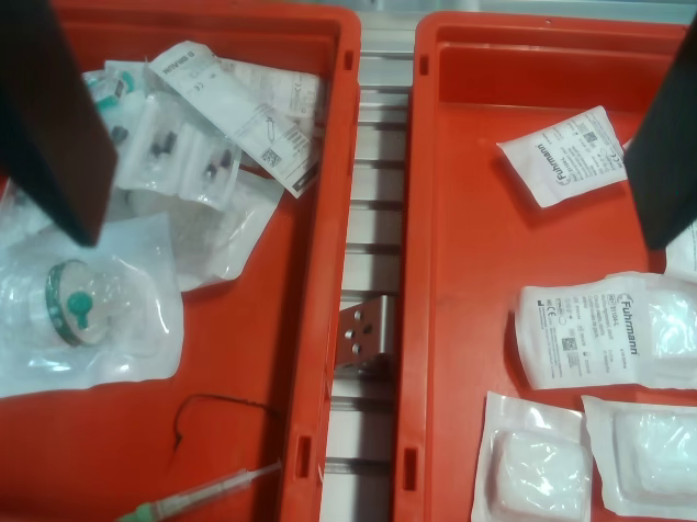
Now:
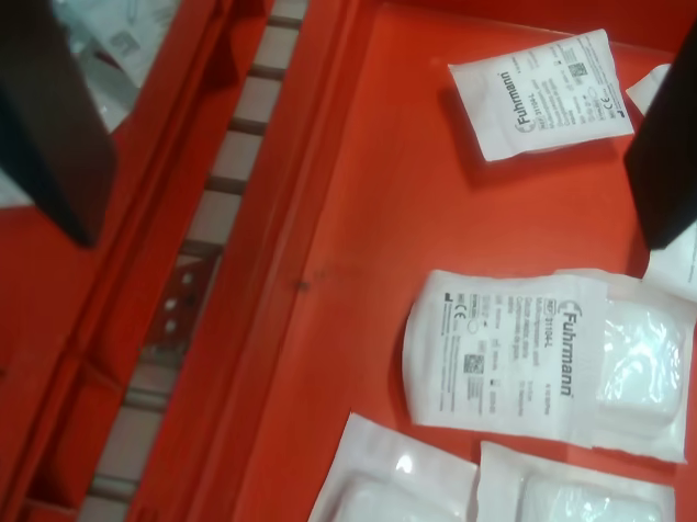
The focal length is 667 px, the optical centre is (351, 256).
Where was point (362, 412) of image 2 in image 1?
[493, 389]
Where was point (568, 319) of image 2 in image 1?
[625, 305]
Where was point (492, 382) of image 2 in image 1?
[584, 353]
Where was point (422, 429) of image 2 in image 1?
[541, 392]
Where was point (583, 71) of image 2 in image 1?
[594, 138]
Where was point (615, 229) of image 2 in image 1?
[635, 243]
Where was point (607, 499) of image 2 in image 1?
[673, 417]
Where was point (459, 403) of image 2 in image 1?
[564, 370]
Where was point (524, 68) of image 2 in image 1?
[553, 140]
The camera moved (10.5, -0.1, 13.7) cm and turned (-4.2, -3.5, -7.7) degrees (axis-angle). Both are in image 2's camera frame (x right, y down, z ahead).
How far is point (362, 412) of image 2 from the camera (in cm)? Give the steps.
In image 1: (493, 389)
Lens distortion: small
With the camera's turn undone = (493, 389) rotated by (4.2, 3.5, 7.7) degrees = (518, 361)
Disparity in x = 518 - 362 = 156 px
Pixels from centre = 518 - 351 = 167 px
Depth = (focal length × move right - pixels from centre × move ahead) / disparity = (667 × 10.5 - 167 × 13.7) / 156 = (7003.5 - 2287.9) / 156 = 4715.6 / 156 = 30.2 cm
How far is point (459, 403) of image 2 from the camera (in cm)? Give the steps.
In image 1: (564, 370)
Lens distortion: small
With the camera's turn undone = (564, 370) rotated by (4.2, 3.5, 7.7) degrees = (593, 353)
Disparity in x = 593 - 459 = 134 px
Pixels from centre = 593 - 351 = 242 px
Depth = (focal length × move right - pixels from centre × move ahead) / disparity = (667 × 10.5 - 242 × 13.7) / 134 = (7003.5 - 3315.4) / 134 = 3688.1 / 134 = 27.5 cm
